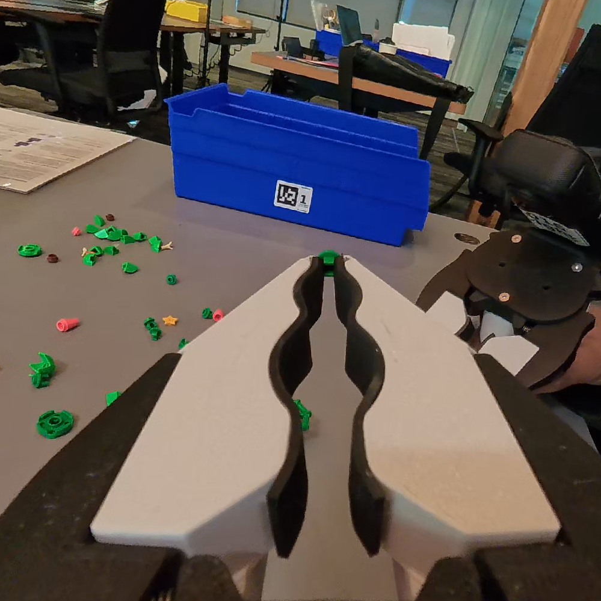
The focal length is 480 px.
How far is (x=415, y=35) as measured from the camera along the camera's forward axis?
2486 millimetres

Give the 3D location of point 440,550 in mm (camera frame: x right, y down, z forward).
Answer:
(19, 34, 64)

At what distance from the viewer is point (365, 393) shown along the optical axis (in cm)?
10.4

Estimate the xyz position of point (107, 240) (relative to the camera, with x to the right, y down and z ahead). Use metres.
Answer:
(-0.168, -0.052, 0.446)

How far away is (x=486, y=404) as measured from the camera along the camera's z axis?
8.2 cm

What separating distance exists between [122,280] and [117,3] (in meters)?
2.004

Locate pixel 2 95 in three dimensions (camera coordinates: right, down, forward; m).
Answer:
(-1.905, -1.312, 3.334)

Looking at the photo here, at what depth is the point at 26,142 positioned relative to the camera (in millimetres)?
634

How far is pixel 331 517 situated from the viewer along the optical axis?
0.764 ft

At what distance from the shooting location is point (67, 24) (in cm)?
230.5

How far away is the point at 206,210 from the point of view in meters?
0.551

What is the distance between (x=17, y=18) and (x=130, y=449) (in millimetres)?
2456

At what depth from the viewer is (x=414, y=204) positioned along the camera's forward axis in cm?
52.1

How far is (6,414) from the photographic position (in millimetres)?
260
